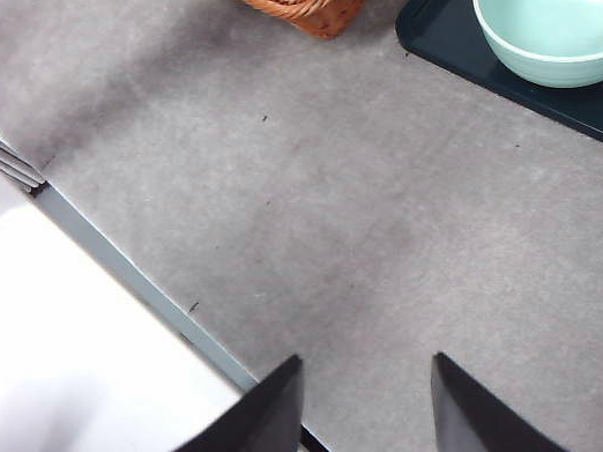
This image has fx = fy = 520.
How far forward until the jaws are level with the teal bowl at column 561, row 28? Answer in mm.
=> ~291 millimetres.
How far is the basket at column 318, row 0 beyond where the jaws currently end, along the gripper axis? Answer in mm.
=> ~295 millimetres.
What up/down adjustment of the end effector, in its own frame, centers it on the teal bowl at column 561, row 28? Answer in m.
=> 0.08 metres up.
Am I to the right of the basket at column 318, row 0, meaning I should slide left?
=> Yes.
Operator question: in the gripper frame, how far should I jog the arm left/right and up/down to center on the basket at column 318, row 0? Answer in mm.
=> 33 millimetres to the left, 100 millimetres up.
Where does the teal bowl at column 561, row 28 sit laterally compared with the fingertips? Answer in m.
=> 0.14 metres to the right.
